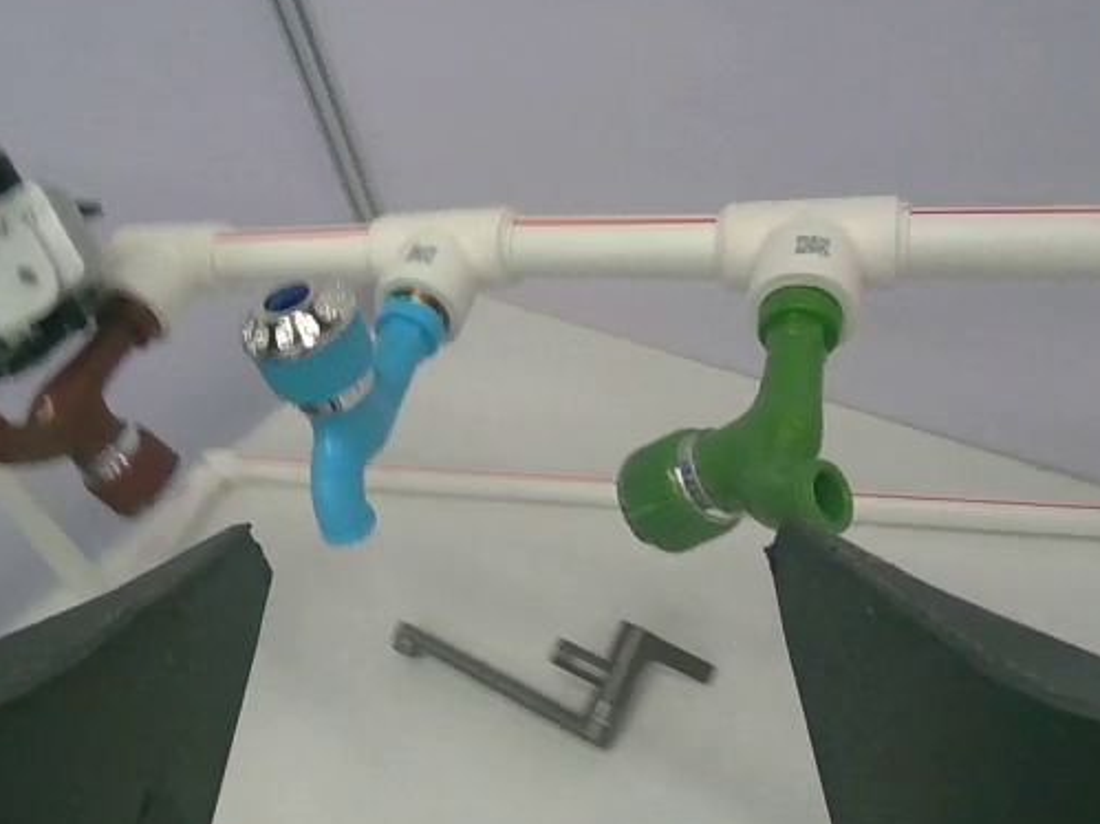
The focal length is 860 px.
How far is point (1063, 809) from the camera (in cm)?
6.9
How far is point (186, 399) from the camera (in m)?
0.956
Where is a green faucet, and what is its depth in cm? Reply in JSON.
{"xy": [688, 483], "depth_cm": 25.0}
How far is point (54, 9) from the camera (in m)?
0.716
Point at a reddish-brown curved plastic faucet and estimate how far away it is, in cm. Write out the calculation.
Position in the image: (124, 463)
Endpoints: (53, 376), (159, 494)
Size in the image = sqrt((159 - 53)^2 + (494 - 376)^2) = 159 px
Real size: about 6.4 cm
Distance = focal length * real size / size in the image = 860 * 6.4 / 159 = 34.6 cm
